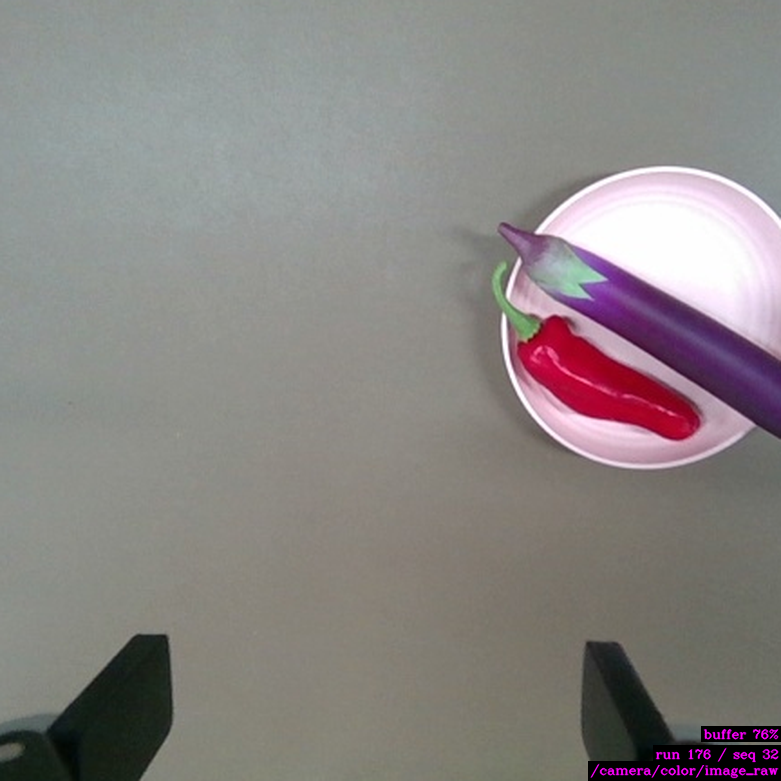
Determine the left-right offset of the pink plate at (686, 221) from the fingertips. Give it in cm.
right by 18.2 centimeters
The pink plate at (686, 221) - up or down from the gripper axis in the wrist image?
up
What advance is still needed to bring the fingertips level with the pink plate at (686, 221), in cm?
30.7 centimeters
